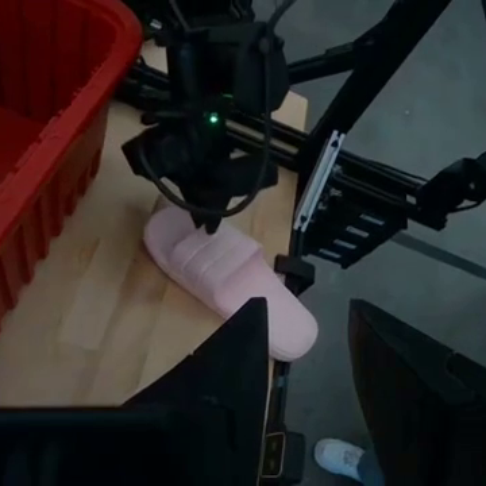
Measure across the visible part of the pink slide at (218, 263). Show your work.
True span ~ 26.2 cm
Edge pixels: (155, 214), (315, 338)
Span in pixels = sqrt((315 - 155)**2 + (338 - 214)**2) = 202 px
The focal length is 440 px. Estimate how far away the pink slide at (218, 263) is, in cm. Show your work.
Depth = focal length * true span / span in pixels = 440 * 26.2 / 202 = 57.1 cm
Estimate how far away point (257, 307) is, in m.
0.10
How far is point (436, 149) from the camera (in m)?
2.41
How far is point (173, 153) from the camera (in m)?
0.43
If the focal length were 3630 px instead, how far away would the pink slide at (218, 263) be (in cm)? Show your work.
Depth = focal length * true span / span in pixels = 3630 * 26.2 / 202 = 470.8 cm
